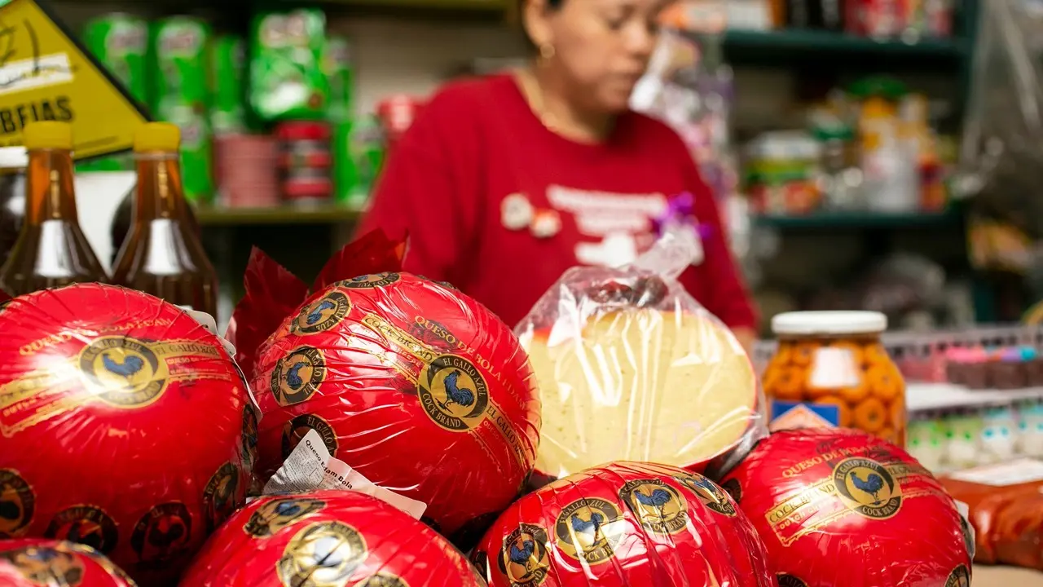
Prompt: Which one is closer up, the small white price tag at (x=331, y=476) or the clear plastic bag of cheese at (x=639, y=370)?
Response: small white price tag

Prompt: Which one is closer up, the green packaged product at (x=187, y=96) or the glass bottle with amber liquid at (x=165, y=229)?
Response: glass bottle with amber liquid

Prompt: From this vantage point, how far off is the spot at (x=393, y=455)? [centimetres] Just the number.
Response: 71.2

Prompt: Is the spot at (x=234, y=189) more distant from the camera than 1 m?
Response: Yes.

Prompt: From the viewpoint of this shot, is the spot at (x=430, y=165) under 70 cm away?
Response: No.

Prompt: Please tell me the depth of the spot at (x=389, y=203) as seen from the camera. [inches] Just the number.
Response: 62.0

